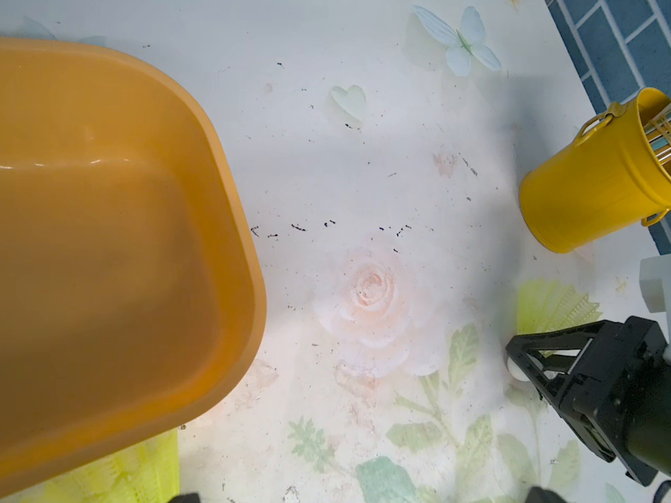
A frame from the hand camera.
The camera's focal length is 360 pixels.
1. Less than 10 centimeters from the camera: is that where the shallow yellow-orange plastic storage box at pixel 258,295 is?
No.
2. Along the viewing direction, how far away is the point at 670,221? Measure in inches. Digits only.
17.9
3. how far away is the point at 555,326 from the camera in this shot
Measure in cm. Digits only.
32.7
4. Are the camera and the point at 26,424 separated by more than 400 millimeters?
No.
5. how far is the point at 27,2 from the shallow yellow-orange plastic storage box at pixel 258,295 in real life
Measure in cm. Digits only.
23.1
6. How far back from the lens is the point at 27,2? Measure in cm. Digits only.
25.3
